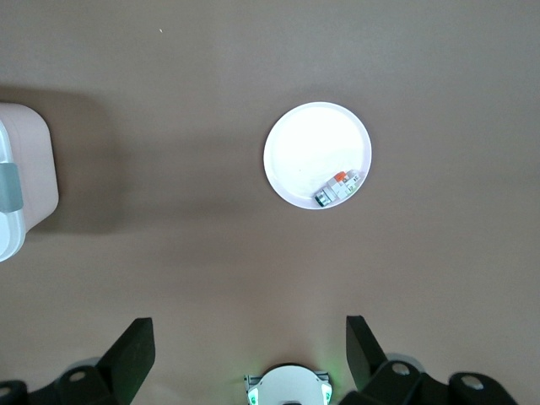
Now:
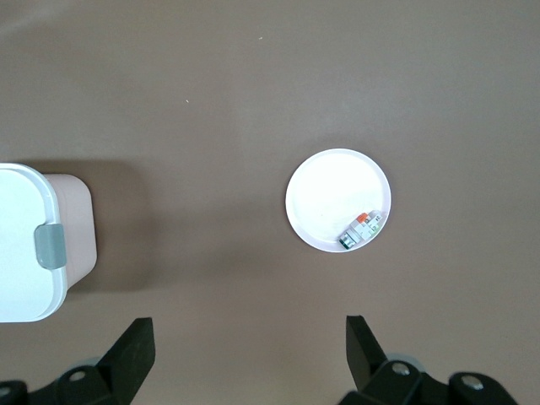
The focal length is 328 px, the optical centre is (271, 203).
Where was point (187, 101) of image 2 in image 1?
[161, 31]
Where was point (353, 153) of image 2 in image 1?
[338, 108]
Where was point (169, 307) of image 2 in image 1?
[137, 253]
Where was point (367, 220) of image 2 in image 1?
[345, 180]
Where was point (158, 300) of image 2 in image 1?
[125, 245]
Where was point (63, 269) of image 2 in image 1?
[20, 212]
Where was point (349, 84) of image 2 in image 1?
[343, 30]
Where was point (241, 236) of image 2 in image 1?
[215, 186]
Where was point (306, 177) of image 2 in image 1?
[287, 129]
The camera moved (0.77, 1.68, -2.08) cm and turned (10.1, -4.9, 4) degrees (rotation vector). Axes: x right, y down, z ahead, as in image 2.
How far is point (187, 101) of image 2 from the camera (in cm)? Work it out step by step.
In image 1: (161, 31)
Lens distortion: small
Corrected for the turn = (161, 31) rotated by (-10.1, 4.9, -4) degrees = (189, 108)
Shift in y = 108 − 101 = 7 px, too small to triangulate
Estimated depth ≈ 57.8 cm
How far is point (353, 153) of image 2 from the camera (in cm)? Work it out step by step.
In image 1: (338, 108)
Lens distortion: small
Corrected for the turn = (338, 108) rotated by (-10.1, 4.9, -4) degrees = (360, 162)
Shift in y = 162 − 153 = 9 px, too small to triangulate
Estimated depth ≈ 57.0 cm
